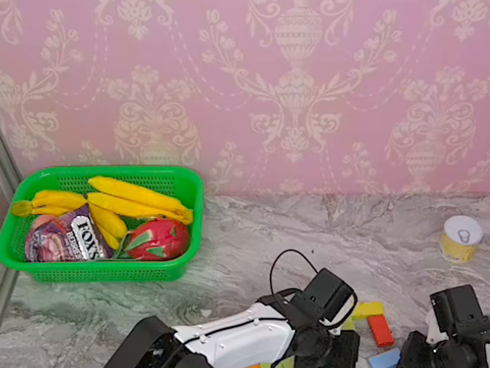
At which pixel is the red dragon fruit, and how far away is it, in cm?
(154, 239), 105.2 cm
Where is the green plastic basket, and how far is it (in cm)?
(13, 240), 107.2 cm
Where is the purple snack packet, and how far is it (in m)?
(75, 237), 1.075 m
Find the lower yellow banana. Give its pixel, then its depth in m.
(111, 230), 1.113 m
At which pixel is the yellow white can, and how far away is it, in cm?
(460, 234), 109.9 cm
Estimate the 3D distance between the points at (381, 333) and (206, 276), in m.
0.352
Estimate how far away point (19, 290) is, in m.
1.093
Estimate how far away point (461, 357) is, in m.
0.734
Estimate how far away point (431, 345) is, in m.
0.869
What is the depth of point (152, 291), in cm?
108.0
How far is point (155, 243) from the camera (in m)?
1.059
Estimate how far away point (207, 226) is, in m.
1.201
